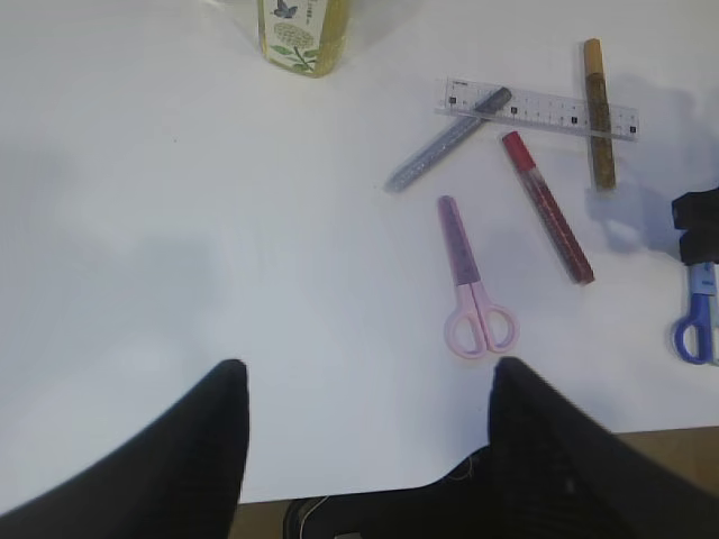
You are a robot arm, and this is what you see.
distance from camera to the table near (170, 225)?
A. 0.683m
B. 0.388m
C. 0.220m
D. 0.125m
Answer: B. 0.388m
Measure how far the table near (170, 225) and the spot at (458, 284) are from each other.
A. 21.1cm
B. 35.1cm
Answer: A. 21.1cm
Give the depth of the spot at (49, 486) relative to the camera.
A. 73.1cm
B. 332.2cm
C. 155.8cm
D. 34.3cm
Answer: D. 34.3cm
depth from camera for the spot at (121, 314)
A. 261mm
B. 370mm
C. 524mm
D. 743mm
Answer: B. 370mm
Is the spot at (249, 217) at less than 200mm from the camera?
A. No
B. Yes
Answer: A. No
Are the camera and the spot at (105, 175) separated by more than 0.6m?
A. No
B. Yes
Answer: A. No
